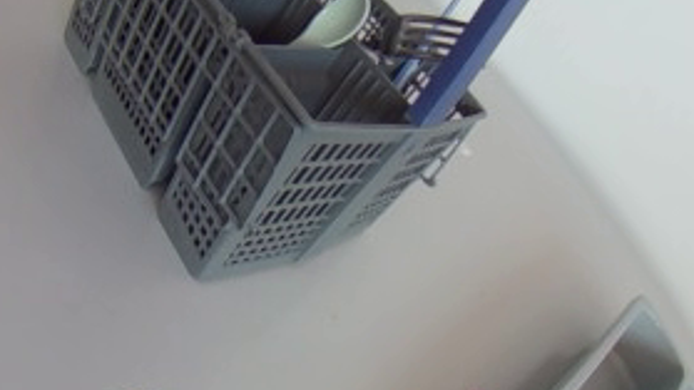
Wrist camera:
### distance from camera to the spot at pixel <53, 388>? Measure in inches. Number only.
7.9

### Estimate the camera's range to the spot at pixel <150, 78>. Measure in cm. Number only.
26.7

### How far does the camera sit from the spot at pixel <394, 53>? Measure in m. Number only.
0.273

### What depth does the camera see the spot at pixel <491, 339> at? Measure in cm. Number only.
38.6

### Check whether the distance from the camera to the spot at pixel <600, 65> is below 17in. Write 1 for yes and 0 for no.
0

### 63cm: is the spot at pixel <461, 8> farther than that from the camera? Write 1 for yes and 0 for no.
1

